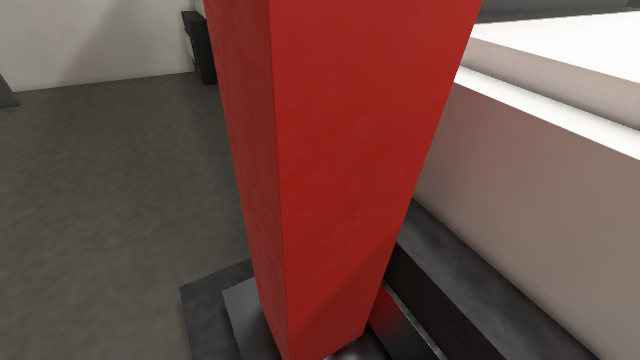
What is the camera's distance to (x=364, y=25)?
0.776ft

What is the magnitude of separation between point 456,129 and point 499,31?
29.0cm

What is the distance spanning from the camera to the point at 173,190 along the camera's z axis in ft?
4.924

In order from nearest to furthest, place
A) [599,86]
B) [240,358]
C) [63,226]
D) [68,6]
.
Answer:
[599,86] < [240,358] < [63,226] < [68,6]

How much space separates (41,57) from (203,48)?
130.6 cm

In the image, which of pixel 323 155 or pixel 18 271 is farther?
pixel 18 271

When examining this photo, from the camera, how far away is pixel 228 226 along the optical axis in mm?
1327

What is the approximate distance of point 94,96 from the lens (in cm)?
233.9

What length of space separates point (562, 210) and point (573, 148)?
102 millimetres

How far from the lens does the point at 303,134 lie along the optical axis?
0.272m

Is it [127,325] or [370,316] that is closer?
[370,316]

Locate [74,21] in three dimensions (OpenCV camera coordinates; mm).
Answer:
(-2027, -1309, 2266)

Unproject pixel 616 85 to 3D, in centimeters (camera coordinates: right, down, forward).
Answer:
(44.9, -14.3, 41.6)

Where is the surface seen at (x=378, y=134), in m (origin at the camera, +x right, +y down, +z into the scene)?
(0.070, -0.055, 0.330)

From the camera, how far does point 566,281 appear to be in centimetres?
46.2

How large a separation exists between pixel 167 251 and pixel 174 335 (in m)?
0.378

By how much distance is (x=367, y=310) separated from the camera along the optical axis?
720 millimetres

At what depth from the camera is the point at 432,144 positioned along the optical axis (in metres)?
0.626

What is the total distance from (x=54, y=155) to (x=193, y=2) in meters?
1.817

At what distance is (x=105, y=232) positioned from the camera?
1.265 metres

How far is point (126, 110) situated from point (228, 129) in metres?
2.238

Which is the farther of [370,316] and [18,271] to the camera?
[18,271]

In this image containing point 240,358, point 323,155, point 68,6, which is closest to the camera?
point 323,155
